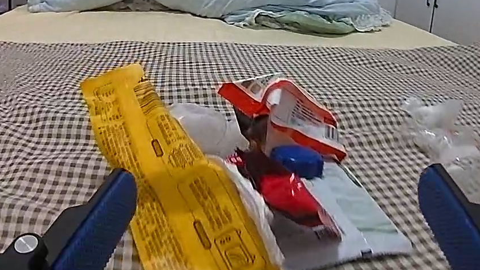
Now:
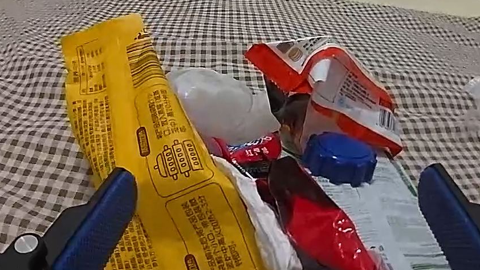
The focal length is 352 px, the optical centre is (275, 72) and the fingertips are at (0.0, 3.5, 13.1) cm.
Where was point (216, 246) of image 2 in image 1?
[214, 211]
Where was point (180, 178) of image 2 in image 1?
[187, 167]
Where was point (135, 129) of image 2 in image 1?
[150, 141]
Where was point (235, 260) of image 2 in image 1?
[228, 218]
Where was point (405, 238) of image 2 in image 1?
[352, 212]
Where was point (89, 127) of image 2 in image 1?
[114, 143]
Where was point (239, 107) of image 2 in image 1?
[216, 130]
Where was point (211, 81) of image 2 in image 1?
[194, 111]
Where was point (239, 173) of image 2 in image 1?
[226, 161]
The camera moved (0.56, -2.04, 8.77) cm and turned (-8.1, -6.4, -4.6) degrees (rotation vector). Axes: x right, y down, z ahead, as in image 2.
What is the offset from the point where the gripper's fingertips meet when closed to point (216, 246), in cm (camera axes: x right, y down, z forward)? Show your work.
Match in image 1: (214, 211)
Lens distortion: significant, but it mostly cancels in the depth
Corrected for the turn = (214, 211) rotated by (8.1, 6.4, 4.6) degrees = (247, 151)
Disparity in y = 151 - 246 = -95 px
Pixels from centre = 151 - 72 = 79 px
Depth = (focal length · move down - pixels from centre · move ahead) / disparity = (352 · (-2.04) - 79 · 8.77) / (-95) = (-718.08 - 692.83) / (-95) = -1410.91 / (-95) = 14.9 cm
Right of the camera ≈ -2.7 cm
Down from the camera ≈ 8.2 cm
From the fingertips = (right, down, depth) - fingertips = (-2.7, 8.2, 14.9) - (0.0, 3.5, 13.1) = (-2.7, 4.7, 1.8) cm
Would the fingertips close on that exact spot? no
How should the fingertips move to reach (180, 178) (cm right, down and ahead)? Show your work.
Match in image 1: (187, 167)
Lens distortion: small
Corrected for the turn = (187, 167) rotated by (8.1, 6.4, 4.6) degrees = (225, 108)
Disparity in y = 108 - 178 = -70 px
Pixels from centre = 108 - 72 = 36 px
Depth = (focal length · move down - pixels from centre · move ahead) / disparity = (352 · (-2.04) - 36 · 8.77) / (-70) = (-718.08 - 315.72) / (-70) = -1033.8 / (-70) = 14.8 cm
Right of the camera ≈ -4.2 cm
Down from the camera ≈ 4.7 cm
From the fingertips = (right, down, depth) - fingertips = (-4.2, 4.7, 14.8) - (0.0, 3.5, 13.1) = (-4.2, 1.2, 1.7) cm
Would the fingertips close on that exact spot? maybe
